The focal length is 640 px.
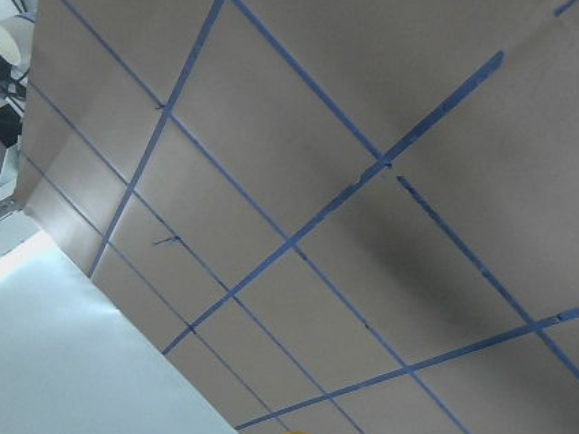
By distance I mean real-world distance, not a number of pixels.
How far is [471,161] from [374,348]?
37.7cm

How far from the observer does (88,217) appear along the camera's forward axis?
4.097ft

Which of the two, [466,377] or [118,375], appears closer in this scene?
[466,377]

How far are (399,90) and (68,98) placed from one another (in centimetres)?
61.1

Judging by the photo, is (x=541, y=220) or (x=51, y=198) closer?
(x=541, y=220)

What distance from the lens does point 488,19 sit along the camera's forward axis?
19.79 inches

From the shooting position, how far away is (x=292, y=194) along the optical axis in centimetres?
79.4

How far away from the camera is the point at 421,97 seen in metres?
0.586

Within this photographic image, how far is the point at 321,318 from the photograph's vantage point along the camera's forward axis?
92.4cm

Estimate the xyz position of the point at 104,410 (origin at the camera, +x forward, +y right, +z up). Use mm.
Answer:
(2365, -686, -718)

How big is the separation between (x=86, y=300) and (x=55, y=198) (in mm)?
1302

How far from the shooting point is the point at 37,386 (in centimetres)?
233.8

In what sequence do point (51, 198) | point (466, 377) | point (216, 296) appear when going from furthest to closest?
point (51, 198)
point (216, 296)
point (466, 377)

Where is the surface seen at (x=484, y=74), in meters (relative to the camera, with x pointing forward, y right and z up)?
(0.532, 0.163, 0.120)

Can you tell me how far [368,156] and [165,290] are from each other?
665 mm

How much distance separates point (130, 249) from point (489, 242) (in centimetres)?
76.4

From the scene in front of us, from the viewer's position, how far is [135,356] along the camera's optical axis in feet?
8.111

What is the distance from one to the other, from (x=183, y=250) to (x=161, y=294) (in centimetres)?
20.0

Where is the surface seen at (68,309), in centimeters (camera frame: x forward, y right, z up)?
(247.7, -84.7, -35.6)

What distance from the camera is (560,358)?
0.661 m

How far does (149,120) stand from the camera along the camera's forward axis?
2.966 ft

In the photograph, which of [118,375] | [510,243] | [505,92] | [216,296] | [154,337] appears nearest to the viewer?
[505,92]

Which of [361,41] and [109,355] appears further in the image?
[109,355]
